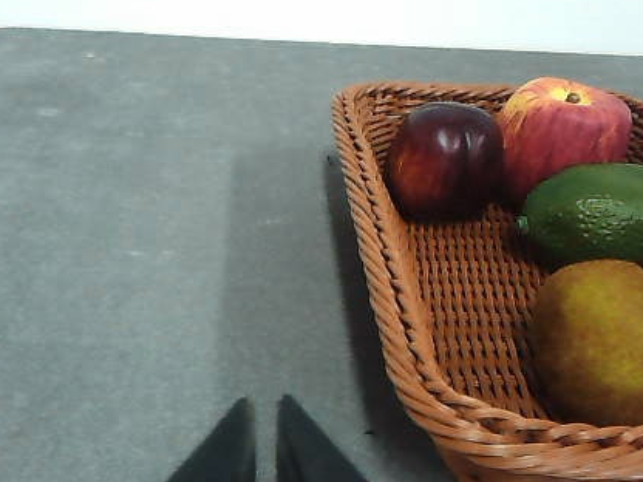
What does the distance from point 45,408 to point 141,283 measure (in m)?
0.090

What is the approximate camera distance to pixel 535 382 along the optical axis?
0.297 meters

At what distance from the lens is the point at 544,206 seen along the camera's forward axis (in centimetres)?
35.1

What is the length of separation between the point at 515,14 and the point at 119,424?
0.607 metres

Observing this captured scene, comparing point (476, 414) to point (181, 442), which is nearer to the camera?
point (476, 414)

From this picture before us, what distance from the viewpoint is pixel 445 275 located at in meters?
0.357

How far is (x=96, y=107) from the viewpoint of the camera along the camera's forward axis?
1.748 ft

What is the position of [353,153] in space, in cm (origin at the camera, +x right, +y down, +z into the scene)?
(1.6, -4.4, 35.4)

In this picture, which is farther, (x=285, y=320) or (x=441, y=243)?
(x=441, y=243)

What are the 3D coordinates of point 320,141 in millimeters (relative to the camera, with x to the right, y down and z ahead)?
(-1, -72, 511)

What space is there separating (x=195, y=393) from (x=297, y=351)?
5.1 centimetres

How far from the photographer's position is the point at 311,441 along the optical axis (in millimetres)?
103

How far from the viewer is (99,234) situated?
0.381m

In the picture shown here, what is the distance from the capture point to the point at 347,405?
0.942 feet

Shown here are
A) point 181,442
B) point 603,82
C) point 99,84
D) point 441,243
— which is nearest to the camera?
point 181,442

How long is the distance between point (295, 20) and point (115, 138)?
0.286 meters

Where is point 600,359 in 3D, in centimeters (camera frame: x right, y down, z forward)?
(9.8, 4.2, 25.7)

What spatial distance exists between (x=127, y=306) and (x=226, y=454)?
0.799 ft

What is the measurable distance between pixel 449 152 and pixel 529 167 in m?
0.049

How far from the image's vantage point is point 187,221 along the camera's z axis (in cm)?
39.9

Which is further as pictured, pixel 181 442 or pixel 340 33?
pixel 340 33

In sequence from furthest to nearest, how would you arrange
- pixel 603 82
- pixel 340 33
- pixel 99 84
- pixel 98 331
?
pixel 340 33, pixel 603 82, pixel 99 84, pixel 98 331

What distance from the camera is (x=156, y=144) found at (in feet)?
1.586
